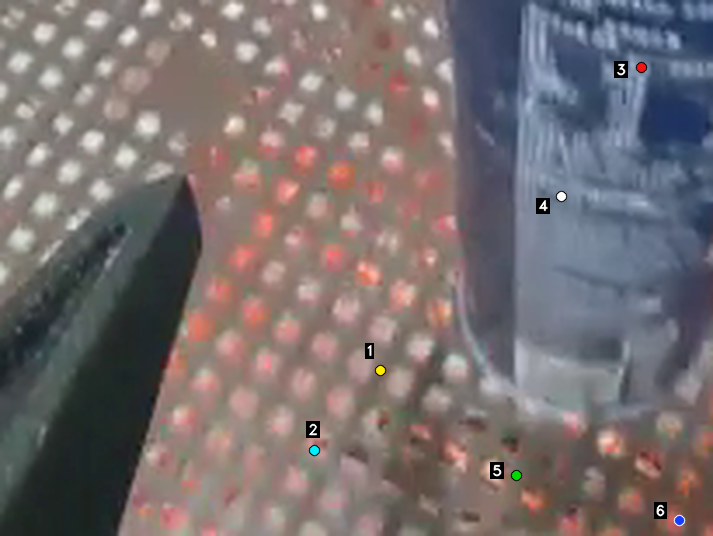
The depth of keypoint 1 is 0.282 m.
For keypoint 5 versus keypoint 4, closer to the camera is keypoint 4.
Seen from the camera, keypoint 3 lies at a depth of 0.124 m.
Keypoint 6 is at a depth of 0.260 m.
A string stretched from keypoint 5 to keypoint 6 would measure 0.040 m.
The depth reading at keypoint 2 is 0.277 m.
